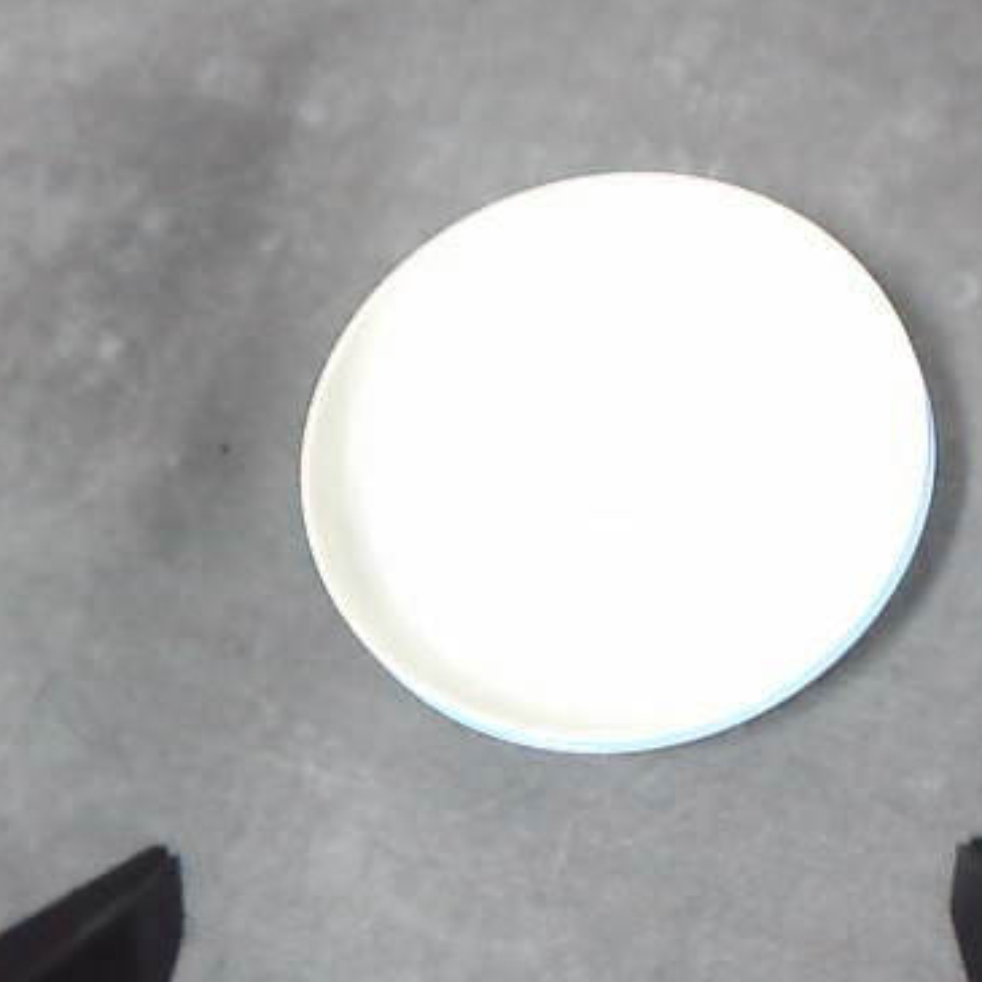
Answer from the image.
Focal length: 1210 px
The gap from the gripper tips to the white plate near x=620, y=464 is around 306 mm.
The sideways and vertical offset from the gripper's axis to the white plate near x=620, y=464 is 18 mm right and 39 mm down.
